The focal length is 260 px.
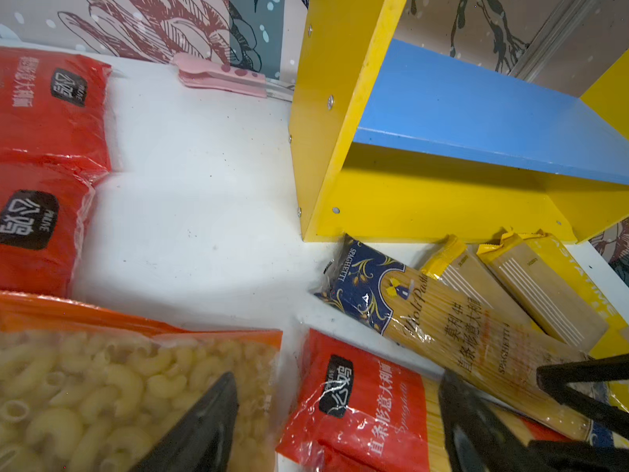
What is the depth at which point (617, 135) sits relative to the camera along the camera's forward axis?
371 millimetres

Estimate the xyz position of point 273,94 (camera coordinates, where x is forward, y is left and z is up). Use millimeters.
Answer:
(445, 66, 220)

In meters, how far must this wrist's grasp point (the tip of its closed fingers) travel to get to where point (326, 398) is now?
0.118

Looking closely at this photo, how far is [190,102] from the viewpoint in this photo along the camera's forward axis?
38.6 centimetres

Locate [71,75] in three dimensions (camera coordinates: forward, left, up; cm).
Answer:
(30.1, 25.6, 16.0)

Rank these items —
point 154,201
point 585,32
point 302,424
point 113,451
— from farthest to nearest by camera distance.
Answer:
point 585,32
point 154,201
point 302,424
point 113,451

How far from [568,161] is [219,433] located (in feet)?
1.247

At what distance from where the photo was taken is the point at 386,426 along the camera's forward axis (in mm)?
194

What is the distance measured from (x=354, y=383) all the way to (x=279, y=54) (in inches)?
19.96

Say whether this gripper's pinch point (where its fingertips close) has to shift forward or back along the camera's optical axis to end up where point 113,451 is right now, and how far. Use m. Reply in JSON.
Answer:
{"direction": "forward", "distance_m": 0.040}

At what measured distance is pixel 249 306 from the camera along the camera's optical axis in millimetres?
252

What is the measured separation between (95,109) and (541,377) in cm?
46.5

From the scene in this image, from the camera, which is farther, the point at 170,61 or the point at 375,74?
the point at 170,61

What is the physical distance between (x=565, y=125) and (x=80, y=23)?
0.688m

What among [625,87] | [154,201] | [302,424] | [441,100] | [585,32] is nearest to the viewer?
[302,424]

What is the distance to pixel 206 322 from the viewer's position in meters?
0.235

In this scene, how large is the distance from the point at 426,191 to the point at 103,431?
40.1 cm

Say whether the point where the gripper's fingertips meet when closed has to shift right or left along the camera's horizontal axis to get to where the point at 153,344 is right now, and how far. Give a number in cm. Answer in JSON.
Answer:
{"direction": "left", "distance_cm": 10.4}

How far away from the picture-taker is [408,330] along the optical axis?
0.797 feet

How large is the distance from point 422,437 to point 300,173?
0.264m

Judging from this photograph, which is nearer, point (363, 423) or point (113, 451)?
point (113, 451)

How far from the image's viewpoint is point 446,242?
0.353m

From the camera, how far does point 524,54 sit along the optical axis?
571 millimetres

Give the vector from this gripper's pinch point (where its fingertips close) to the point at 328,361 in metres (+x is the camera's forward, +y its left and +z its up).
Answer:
(0.115, -0.004, -0.043)

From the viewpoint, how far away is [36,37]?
1.312ft

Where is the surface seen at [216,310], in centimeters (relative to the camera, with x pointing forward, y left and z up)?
(24.3, 8.4, -6.1)

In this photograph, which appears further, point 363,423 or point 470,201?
point 470,201
